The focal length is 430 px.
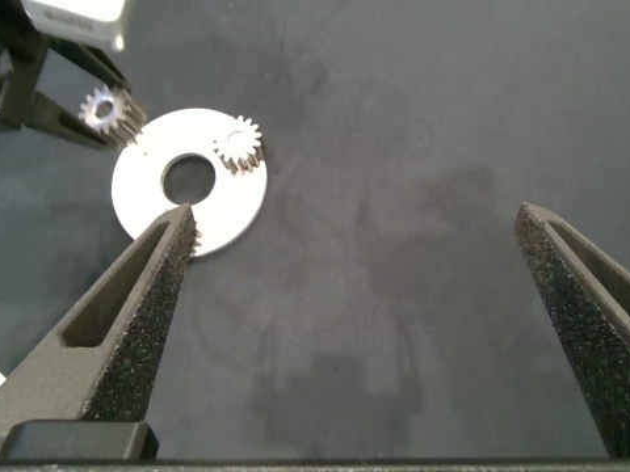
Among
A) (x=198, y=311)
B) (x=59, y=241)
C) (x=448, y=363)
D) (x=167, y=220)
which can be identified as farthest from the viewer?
(x=59, y=241)

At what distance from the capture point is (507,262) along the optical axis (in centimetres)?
35.0

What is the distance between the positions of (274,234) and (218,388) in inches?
5.27

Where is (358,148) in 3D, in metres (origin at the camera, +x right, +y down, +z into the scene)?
(0.039, -0.078, 0.382)

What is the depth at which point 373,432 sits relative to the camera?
0.325 metres

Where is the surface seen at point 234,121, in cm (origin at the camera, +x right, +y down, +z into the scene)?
(-7.0, -10.0, 37.2)

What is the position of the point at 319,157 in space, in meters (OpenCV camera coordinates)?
(0.004, -0.070, 0.382)

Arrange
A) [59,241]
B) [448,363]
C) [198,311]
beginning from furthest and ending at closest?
[59,241], [198,311], [448,363]

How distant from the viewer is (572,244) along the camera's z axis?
0.346ft

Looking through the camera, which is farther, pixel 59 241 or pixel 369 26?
pixel 369 26

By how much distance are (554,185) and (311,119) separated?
0.220 meters

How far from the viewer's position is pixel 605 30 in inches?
15.69

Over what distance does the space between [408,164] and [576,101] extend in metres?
0.164

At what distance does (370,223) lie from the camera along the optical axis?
365mm

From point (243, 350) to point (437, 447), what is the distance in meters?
0.167

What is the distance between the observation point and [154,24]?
1.410 ft

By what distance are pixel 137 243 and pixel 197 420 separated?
0.276 m

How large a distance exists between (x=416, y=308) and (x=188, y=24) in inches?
13.92

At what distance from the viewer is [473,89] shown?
1.280ft

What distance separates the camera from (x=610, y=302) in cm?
8.5

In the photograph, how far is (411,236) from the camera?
36.0cm

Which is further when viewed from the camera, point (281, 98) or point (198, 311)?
point (281, 98)

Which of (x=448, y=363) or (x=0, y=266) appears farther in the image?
(x=0, y=266)
